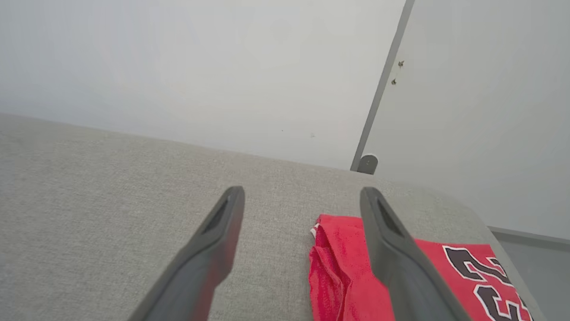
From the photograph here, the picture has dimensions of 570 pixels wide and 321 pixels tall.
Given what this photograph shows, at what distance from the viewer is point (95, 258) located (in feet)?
0.859

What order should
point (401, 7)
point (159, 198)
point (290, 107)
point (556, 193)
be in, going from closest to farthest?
point (159, 198) → point (401, 7) → point (290, 107) → point (556, 193)

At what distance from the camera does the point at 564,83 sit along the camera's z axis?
23.53 inches

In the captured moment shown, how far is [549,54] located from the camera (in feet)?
1.864

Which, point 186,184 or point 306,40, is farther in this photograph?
point 306,40

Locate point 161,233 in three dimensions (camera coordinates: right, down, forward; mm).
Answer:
(-118, 70, 292)

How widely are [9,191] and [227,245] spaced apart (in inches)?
13.39

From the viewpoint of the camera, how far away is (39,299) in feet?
0.754

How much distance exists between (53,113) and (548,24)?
1041 millimetres

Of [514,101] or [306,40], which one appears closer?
[306,40]

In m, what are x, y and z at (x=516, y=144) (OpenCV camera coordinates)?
(0.572, -0.038, 0.690)

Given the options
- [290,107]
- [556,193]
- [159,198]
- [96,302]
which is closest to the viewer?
[96,302]

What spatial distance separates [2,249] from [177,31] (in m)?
0.401

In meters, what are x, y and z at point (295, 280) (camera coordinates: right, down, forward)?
(0.011, 0.111, 0.277)

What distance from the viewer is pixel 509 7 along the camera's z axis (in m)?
0.523

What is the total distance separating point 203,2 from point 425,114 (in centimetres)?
52.2

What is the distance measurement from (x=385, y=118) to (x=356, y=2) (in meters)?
0.298

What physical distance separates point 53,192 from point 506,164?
35.83 inches

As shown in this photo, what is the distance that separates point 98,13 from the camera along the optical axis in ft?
1.660

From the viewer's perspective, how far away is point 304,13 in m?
0.475

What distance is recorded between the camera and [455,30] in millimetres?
555

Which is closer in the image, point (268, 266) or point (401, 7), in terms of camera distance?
point (268, 266)

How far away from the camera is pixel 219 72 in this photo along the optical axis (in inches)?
21.65
